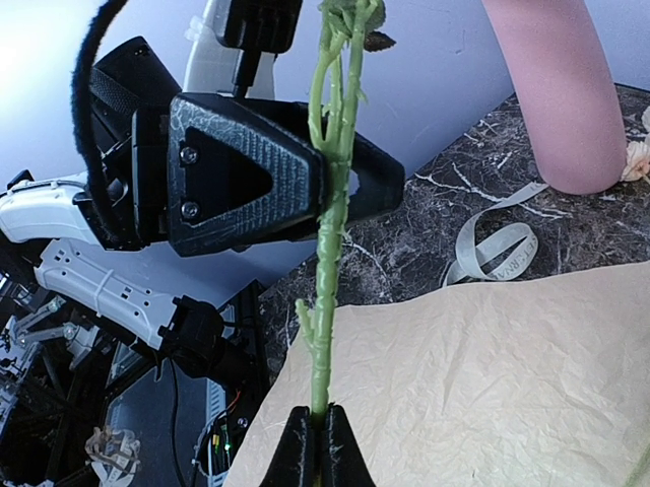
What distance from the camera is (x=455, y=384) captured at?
287 mm

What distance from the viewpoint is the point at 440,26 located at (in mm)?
506

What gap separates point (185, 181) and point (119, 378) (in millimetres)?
883

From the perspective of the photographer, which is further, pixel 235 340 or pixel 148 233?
pixel 235 340

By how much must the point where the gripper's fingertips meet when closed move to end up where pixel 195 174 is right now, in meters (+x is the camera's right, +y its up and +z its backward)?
(-0.047, 0.079, -0.033)

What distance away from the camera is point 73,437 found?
2.326 meters

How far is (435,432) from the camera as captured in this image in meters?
0.268

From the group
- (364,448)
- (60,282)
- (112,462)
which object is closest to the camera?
(364,448)

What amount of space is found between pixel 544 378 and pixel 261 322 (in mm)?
431

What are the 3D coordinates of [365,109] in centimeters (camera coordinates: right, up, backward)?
(8.3, 22.8, -55.4)

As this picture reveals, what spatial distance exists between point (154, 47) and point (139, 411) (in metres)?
0.682

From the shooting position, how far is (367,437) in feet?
1.005

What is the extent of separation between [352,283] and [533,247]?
24.9 centimetres

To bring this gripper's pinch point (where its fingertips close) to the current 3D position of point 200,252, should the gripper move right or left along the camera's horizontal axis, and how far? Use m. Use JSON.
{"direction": "left", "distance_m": 0.046}

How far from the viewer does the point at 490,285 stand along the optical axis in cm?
32.5

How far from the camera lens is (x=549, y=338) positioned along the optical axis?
25.4 centimetres

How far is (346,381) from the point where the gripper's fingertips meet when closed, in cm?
29.8

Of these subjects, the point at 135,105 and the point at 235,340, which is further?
the point at 235,340

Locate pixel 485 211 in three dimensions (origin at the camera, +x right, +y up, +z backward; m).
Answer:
(0.215, 0.042, -0.404)

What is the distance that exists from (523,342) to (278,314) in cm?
37.4

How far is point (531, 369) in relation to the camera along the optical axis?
0.247 meters

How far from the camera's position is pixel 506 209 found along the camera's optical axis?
1.269 ft

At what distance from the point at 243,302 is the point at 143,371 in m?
0.336

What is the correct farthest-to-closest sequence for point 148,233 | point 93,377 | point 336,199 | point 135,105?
point 93,377 > point 135,105 > point 148,233 > point 336,199

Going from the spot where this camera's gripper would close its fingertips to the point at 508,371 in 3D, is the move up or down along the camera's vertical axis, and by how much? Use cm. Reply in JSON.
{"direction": "down", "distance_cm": 6.0}

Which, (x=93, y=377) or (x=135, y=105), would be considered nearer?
(x=135, y=105)

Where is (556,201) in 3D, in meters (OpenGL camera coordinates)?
(0.282, 0.051, -0.340)
